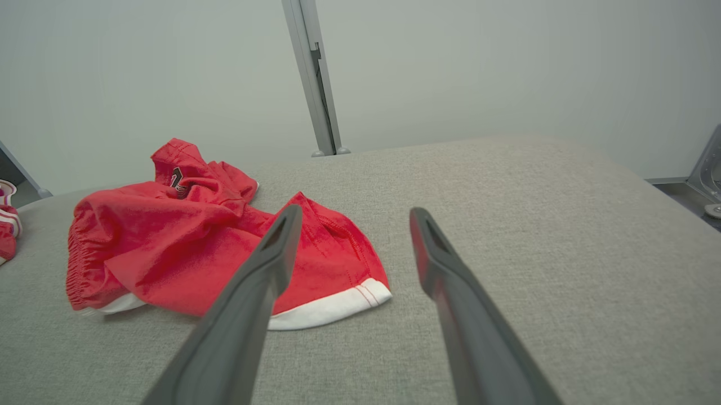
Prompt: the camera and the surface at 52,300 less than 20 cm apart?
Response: Nope.

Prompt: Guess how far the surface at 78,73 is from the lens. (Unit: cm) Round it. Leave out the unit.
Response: 65

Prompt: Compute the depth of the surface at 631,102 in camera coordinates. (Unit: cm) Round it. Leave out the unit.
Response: 61

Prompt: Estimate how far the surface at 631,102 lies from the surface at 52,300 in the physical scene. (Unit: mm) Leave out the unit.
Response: 1053

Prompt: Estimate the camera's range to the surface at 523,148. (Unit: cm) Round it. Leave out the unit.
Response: 38

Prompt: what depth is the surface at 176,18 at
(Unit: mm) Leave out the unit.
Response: 578

